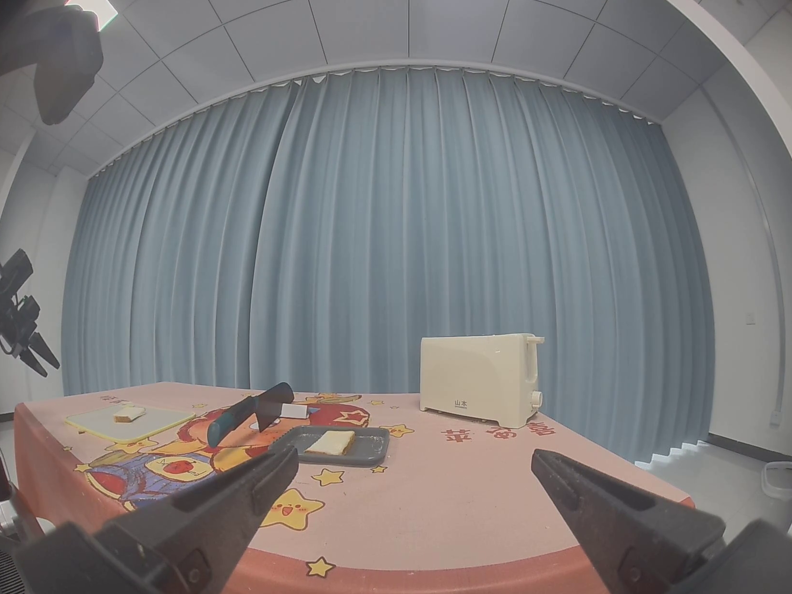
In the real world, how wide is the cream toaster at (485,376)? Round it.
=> Approximately 15 centimeters.
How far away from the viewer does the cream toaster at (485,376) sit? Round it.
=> Approximately 43 centimeters.
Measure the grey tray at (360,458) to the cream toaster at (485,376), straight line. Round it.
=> Approximately 25 centimeters.
